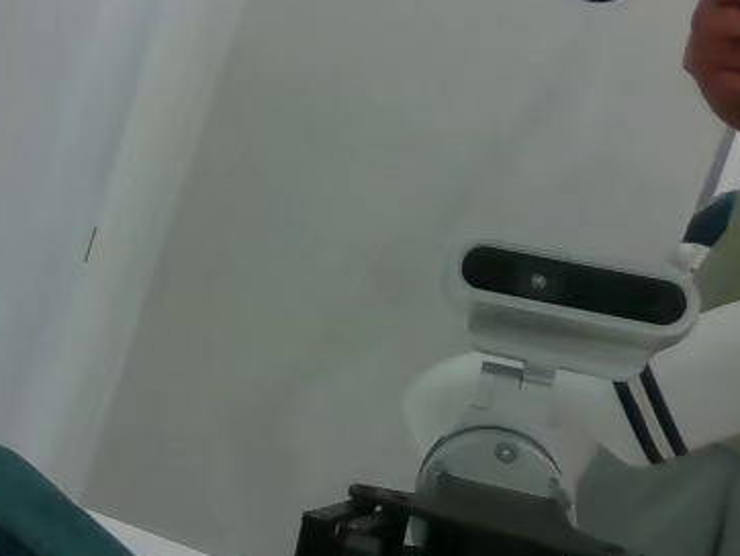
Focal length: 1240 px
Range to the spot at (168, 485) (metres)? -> Its depth is about 1.648 metres.
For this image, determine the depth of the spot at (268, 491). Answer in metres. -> About 1.651 metres.
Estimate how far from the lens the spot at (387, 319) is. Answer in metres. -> About 1.651 metres.
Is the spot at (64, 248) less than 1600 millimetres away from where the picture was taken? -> Yes.
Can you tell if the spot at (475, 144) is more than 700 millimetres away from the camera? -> Yes.
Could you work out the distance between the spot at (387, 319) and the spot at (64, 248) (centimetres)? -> Best guess: 53.3 centimetres.
